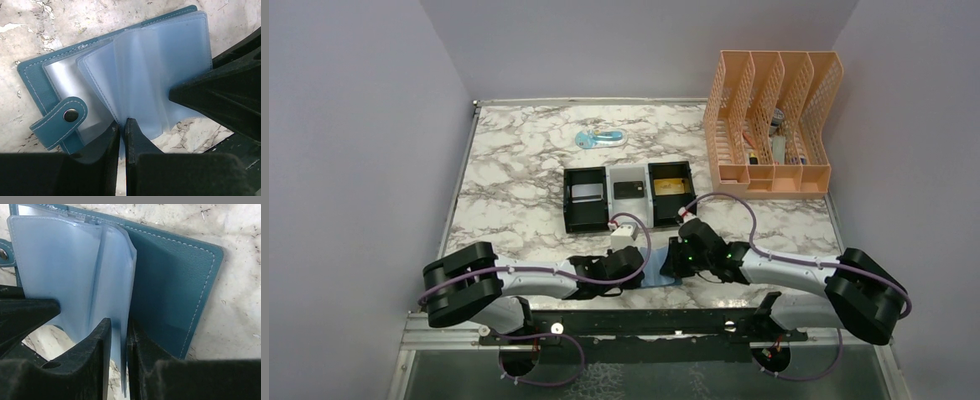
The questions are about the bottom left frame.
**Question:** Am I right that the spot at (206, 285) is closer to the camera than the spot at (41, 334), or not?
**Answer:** yes

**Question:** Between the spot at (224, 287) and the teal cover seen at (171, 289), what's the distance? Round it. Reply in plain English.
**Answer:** That's roughly 3 centimetres.

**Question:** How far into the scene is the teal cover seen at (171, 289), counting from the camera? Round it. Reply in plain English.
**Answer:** Approximately 13 centimetres.

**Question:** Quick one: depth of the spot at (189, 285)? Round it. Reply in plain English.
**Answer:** 12 centimetres, roughly.

